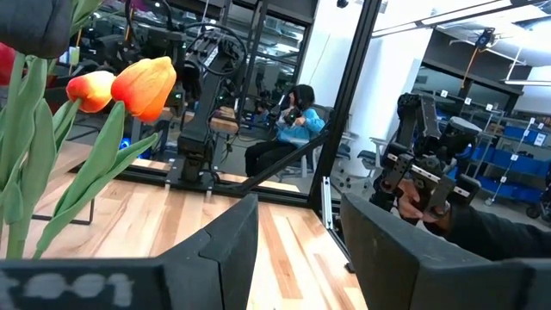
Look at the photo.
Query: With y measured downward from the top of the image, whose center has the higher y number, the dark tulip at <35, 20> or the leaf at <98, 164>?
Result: the leaf
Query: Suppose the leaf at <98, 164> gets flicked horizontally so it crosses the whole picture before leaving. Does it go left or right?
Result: right
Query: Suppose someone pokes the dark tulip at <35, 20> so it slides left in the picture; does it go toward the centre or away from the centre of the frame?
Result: away from the centre
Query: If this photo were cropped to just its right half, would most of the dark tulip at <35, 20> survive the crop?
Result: no
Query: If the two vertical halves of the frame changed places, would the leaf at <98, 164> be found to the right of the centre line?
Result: yes
